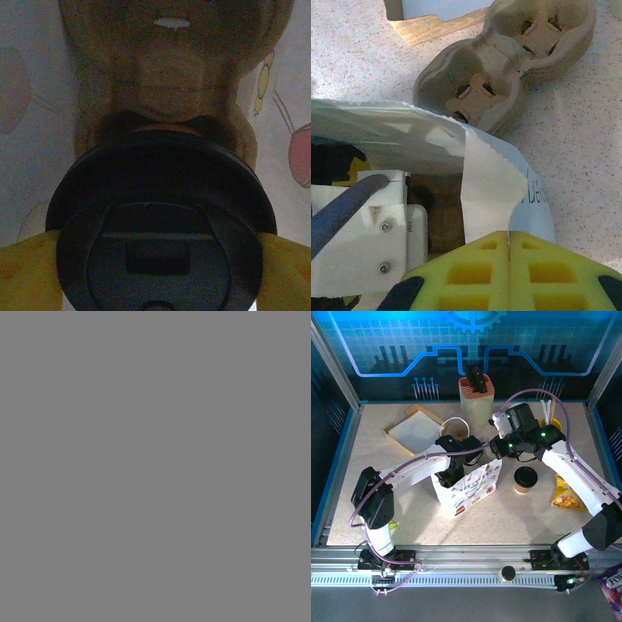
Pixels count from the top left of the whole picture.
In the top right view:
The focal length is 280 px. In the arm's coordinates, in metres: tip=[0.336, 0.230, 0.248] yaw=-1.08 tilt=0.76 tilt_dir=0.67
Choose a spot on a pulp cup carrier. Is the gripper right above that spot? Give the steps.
Pulp cup carrier: pixel (508, 63)
Where the gripper would land: (545, 230)
Error right in the image ≈ -0.026 m
Error up in the image ≈ 0.164 m
Image right, in the arm's axes = (cos(yaw), sin(yaw)) = (cos(-1.08), sin(-1.08)) = (0.471, -0.882)
Image up, in the arm's axes = (-sin(yaw), cos(yaw)) = (0.882, 0.471)
Move = error right × image right + error up × image up = -0.026 × (0.471, -0.882) + 0.164 × (0.882, 0.471) = (0.132, 0.100) m
Target = tip + move = (0.336, 0.230) + (0.132, 0.100) = (0.468, 0.330) m
Length of the move = √(0.132² + 0.100²) = 0.166 m
Lined up (within 0.02 m)? 0.166 ≥ 0.02, so no
